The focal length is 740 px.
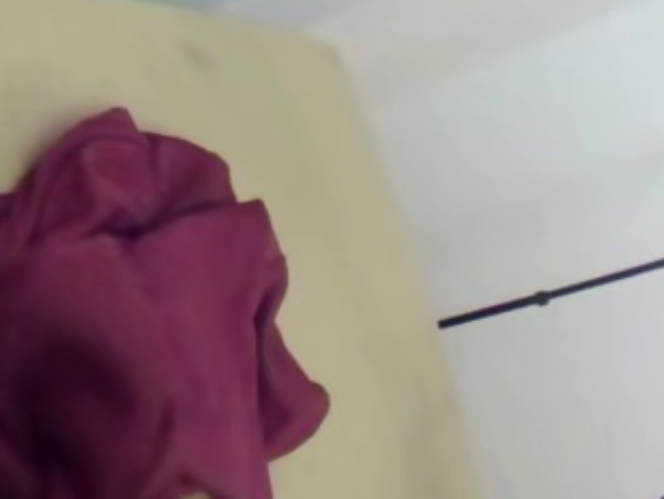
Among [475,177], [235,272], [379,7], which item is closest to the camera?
[235,272]

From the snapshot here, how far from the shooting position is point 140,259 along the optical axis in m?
0.341

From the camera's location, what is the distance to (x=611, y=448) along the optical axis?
183.9 centimetres

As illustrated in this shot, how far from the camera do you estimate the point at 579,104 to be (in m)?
1.886

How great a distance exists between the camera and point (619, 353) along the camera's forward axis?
1846 millimetres

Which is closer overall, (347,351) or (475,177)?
(347,351)

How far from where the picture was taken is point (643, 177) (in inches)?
72.64

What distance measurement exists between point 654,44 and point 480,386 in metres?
1.022

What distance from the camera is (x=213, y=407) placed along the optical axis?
0.359m

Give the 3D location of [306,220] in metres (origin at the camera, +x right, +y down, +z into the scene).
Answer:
(-0.020, -0.023, 0.602)

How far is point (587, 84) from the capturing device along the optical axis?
1.870 metres

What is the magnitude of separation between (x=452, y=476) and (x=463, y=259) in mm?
1383

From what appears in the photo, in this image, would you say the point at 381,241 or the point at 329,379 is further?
the point at 381,241

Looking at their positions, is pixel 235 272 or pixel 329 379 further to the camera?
pixel 329 379

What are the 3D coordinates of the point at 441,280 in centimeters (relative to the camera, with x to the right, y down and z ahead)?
(32.0, 8.3, 213.1)

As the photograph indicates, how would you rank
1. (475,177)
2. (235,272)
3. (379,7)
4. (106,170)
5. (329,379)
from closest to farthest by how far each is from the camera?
(106,170) < (235,272) < (329,379) < (379,7) < (475,177)

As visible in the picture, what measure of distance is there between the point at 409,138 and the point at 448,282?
1.359 feet

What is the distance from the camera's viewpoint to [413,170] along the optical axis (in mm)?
2116

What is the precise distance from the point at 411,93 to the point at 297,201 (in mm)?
1518

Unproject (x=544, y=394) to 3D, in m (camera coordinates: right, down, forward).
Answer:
(0.589, 0.361, 1.920)

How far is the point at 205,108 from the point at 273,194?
87 millimetres

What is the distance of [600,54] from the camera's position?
1.840m

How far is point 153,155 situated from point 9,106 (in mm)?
80
